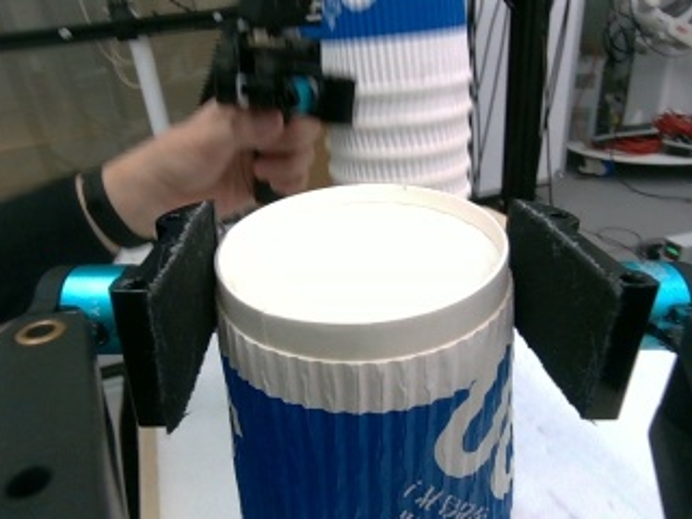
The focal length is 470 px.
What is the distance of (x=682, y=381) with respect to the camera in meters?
0.072

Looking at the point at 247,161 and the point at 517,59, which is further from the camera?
the point at 517,59

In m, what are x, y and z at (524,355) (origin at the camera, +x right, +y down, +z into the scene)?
(0.170, 0.092, 0.458)

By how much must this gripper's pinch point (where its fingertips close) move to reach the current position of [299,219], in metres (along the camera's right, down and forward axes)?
(-0.015, -0.016, 0.002)

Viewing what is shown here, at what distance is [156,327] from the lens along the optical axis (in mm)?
73

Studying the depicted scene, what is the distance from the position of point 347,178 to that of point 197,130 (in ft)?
0.345

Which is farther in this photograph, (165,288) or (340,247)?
(340,247)

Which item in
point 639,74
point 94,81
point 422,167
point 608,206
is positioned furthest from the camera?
point 639,74

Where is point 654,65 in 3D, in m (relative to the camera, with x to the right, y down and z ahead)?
(1.665, -1.048, 2.602)

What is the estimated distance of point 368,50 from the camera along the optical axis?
0.209 m

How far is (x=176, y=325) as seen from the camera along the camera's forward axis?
0.080 m

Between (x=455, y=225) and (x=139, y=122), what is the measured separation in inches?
92.60

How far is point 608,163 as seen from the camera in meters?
2.701

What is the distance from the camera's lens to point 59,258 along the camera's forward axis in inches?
12.58

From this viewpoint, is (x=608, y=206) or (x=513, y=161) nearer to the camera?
(x=513, y=161)

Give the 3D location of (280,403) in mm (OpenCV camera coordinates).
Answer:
(-12, 25, 83)

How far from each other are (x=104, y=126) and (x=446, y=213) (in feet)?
7.664

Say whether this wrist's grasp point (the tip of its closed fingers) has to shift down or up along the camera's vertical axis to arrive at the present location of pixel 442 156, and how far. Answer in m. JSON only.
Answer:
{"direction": "up", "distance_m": 0.057}

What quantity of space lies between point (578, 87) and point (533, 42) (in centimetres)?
169.4

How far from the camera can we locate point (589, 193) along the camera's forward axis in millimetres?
2500

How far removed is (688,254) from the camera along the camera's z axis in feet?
5.291

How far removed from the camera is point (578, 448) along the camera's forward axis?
36.0 centimetres

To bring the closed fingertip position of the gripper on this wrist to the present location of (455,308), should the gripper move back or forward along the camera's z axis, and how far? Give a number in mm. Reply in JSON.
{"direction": "back", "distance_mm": 34}

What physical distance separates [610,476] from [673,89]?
299.3cm

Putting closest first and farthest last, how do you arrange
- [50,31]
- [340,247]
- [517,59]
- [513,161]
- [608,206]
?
[340,247]
[50,31]
[517,59]
[513,161]
[608,206]

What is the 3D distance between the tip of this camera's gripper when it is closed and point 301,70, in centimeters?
15.4
